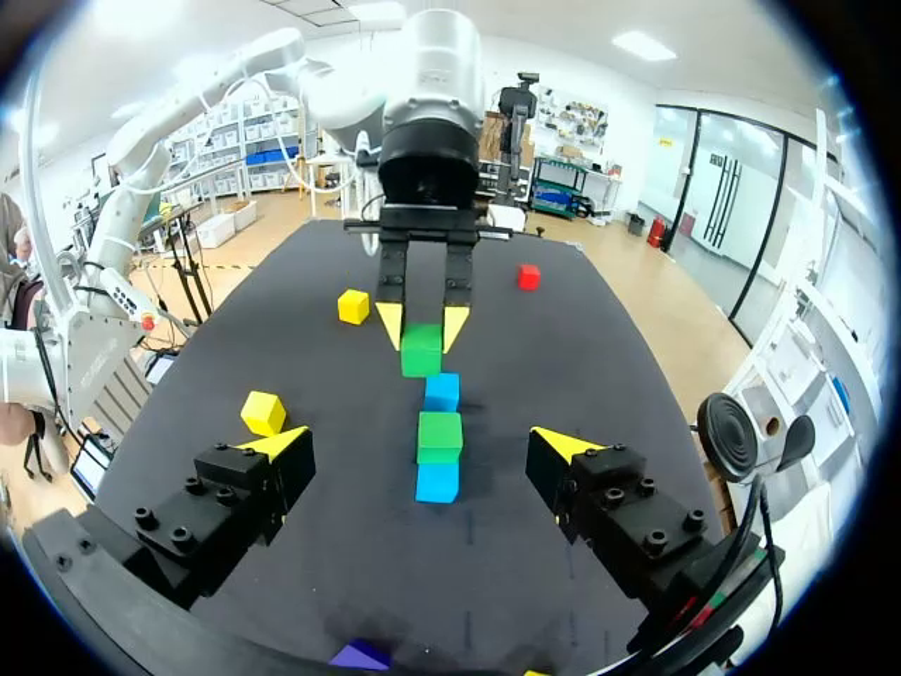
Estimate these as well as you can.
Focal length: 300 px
[request] How wide must the gripper open to fit around the green cube located at [439, 447] (m)? No need to be exact.
[reply] 0.03 m
[request] Can you measure the red cube located at [530, 275] to the green cube located at [439, 447] (m)? No need to be exact.
[reply] 0.35 m
[request] Guess how far the bright blue cube located at [442, 387] is from the lens. Give it in m. No need to be exact.
[reply] 0.27 m
